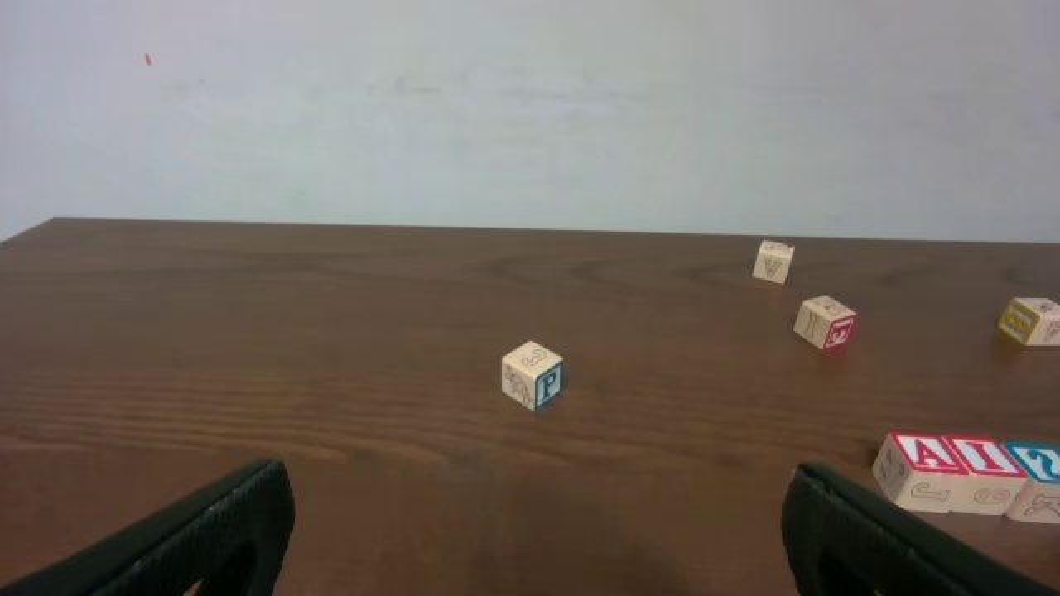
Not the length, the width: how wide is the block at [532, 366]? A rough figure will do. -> 5 cm.
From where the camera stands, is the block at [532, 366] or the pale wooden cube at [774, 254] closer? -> The block.
